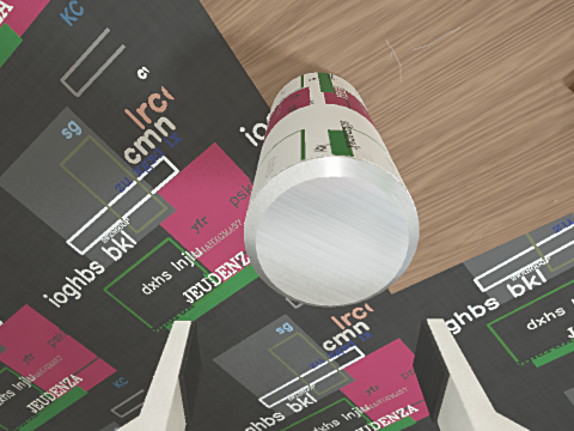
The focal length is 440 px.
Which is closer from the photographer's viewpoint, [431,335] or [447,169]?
[431,335]

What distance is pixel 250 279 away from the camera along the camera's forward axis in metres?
0.30

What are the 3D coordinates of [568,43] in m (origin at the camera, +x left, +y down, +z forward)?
(-0.144, -0.088, 0.226)

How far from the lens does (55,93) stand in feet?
0.81

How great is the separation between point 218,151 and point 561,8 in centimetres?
19.2

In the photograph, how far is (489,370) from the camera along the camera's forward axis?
13.30 inches

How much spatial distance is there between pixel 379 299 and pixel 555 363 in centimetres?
14.8

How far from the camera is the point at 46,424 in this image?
0.39 m

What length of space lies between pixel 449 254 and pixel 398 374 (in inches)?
4.49

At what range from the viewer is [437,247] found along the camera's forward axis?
0.29m

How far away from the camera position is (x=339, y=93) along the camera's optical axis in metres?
0.19

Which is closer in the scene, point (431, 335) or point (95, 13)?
point (431, 335)

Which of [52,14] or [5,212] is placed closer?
[52,14]

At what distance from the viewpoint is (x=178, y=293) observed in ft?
1.02

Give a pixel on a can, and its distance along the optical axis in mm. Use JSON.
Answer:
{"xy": [328, 199], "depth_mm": 123}

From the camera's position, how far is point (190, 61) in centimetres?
23.6

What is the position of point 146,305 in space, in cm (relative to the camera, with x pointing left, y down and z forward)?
(10.2, 6.6, 31.8)

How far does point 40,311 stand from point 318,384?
22.1 cm
